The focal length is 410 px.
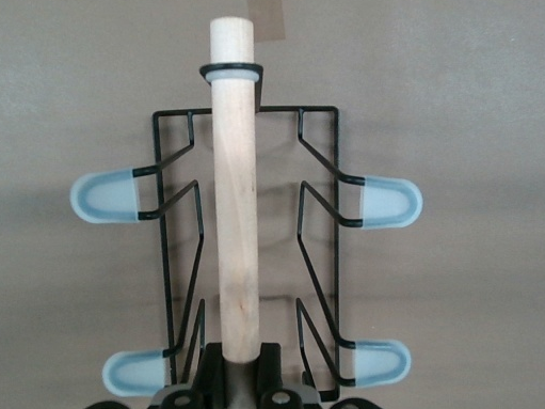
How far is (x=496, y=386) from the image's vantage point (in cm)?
33.9

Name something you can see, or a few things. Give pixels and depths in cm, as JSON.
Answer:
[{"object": "rod", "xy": [235, 186], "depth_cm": 13.0}, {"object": "rack", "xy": [175, 260], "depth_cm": 31.6}]

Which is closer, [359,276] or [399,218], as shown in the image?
[399,218]

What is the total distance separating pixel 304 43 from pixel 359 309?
0.20 m

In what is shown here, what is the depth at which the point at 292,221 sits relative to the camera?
1.029 ft

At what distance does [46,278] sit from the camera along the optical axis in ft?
1.03

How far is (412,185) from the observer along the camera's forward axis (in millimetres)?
167

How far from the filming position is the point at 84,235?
31.1 cm

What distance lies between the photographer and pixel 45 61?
291 millimetres

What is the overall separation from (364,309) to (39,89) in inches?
11.52

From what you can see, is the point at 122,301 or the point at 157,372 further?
the point at 122,301

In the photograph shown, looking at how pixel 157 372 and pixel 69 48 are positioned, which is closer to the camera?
pixel 157 372

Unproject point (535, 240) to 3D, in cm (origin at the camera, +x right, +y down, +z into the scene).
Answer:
(20.6, 2.8, 32.1)

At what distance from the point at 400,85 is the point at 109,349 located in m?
0.30

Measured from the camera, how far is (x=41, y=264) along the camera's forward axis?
314mm

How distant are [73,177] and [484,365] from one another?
0.36 m

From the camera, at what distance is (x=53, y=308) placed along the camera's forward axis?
1.048 feet

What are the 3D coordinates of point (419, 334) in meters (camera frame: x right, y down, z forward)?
(0.118, 0.105, 0.331)
